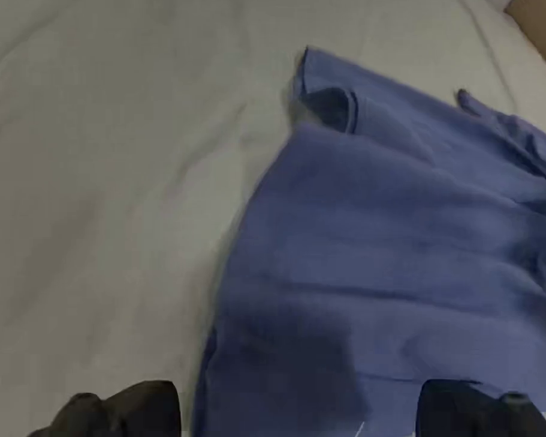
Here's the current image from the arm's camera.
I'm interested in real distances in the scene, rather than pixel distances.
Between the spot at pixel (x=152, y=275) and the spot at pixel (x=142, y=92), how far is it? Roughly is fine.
~112 millimetres
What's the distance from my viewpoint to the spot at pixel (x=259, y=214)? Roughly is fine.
Maybe 154 millimetres.
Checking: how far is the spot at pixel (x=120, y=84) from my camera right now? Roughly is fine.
The depth is 184 millimetres.
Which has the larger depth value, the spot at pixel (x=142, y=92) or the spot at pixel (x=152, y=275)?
The spot at pixel (x=142, y=92) is deeper.
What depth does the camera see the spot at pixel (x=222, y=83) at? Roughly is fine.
Roughly 204 millimetres.
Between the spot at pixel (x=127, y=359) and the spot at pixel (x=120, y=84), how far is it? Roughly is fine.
Straight line: 154 millimetres.
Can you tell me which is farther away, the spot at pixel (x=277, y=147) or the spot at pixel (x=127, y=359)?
The spot at pixel (x=277, y=147) is more distant.
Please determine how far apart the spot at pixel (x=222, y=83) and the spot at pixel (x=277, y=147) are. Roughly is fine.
Straight line: 60 millimetres.
